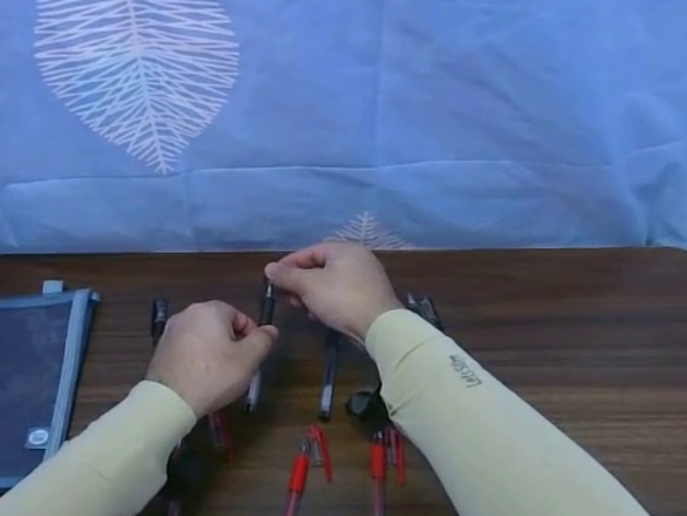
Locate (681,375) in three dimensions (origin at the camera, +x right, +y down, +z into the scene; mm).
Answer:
(302, 116, 650)

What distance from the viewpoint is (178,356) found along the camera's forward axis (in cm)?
46.1

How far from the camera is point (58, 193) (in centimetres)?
61.2

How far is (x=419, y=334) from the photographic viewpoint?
0.480 m

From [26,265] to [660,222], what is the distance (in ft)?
2.336

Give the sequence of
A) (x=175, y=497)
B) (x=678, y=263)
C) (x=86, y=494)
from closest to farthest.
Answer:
(x=86, y=494), (x=175, y=497), (x=678, y=263)

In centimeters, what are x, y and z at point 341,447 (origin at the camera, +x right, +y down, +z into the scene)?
(-0.4, 17.1, 55.3)

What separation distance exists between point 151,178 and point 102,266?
162 mm

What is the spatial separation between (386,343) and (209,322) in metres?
0.132

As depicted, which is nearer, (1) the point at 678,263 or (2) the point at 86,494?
(2) the point at 86,494

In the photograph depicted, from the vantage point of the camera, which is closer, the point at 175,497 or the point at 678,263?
the point at 175,497

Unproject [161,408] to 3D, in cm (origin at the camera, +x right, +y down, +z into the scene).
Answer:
(-12.0, 11.0, 42.7)

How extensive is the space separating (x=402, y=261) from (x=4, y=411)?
427 mm

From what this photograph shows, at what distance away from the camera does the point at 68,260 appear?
2.344ft

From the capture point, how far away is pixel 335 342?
2.117 ft

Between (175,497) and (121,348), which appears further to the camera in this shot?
(121,348)

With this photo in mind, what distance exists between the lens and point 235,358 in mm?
480

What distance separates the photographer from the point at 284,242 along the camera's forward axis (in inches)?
28.86

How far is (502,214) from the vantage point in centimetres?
71.0

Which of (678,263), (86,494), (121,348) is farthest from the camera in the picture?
(678,263)

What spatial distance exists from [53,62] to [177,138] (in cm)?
13.1

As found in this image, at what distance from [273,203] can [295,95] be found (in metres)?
0.133

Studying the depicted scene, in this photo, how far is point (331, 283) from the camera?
52.4 cm
